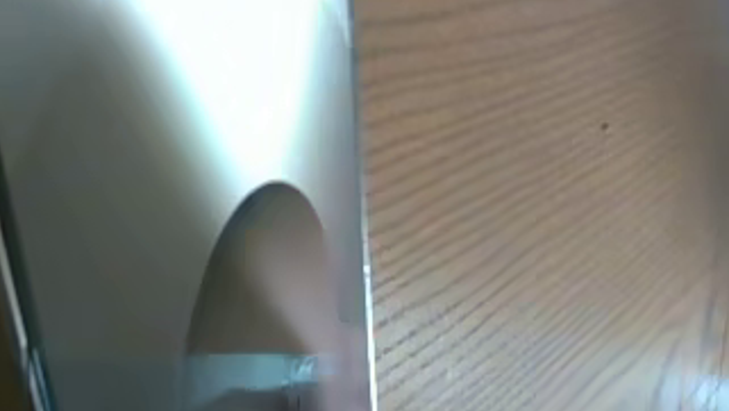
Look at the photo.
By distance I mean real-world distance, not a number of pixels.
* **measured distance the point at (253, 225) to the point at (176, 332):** 1.8 cm
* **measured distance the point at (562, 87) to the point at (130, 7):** 15.1 cm
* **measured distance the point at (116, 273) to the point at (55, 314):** 0.8 cm
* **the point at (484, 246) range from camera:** 17.9 cm
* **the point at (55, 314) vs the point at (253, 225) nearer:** the point at (55, 314)
